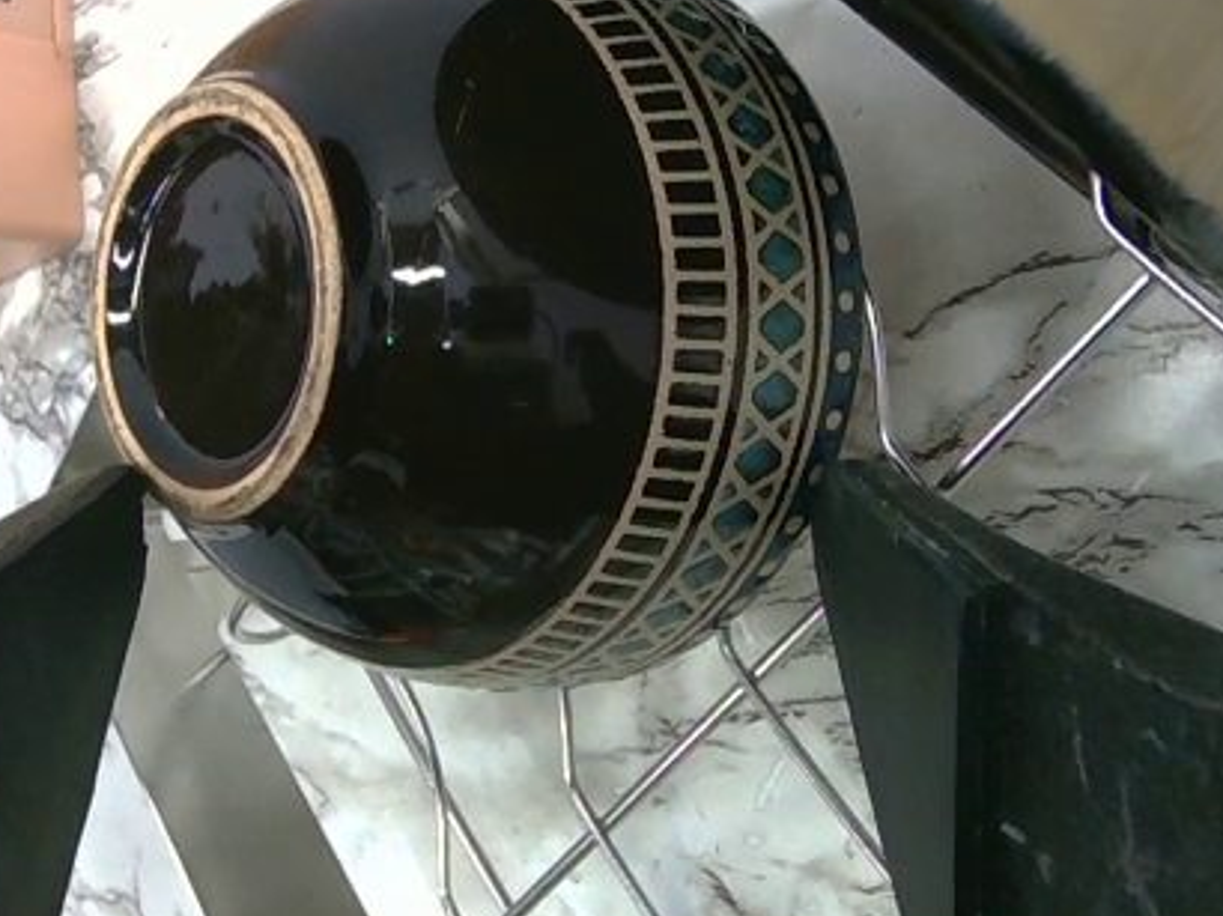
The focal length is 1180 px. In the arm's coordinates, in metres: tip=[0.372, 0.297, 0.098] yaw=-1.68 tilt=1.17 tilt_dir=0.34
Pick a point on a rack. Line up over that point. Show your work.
Rack: at (457, 848)
Going straight down, the gripper lands at: (479, 483)
Offset right in the image ~ -0.096 m
Offset up in the image ~ -0.085 m
Image right, in the arm's axes = (cos(yaw), sin(yaw)) = (cos(-1.68), sin(-1.68)) = (-0.109, -0.994)
Image up, in the arm's axes = (-sin(yaw), cos(yaw)) = (0.994, -0.109)
Move = offset right * image right + offset up * image up = -0.096 * (-0.109, -0.994) + (-0.085) * (0.994, -0.109) = (-0.074, 0.105) m
Target = tip + move = (0.372, 0.297) + (-0.074, 0.105) = (0.298, 0.402) m
Length of the move = sqrt((-0.074)**2 + 0.105**2) = 0.128 m
Lined up before moving (within 0.02 m)? 0.128 >= 0.02, so no
